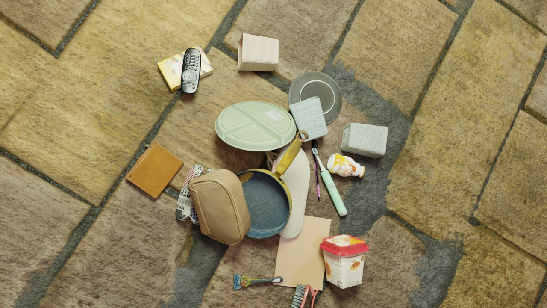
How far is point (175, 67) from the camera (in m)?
1.139
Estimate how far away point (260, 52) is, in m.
1.129
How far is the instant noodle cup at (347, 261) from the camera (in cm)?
112.5
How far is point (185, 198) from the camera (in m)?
1.077
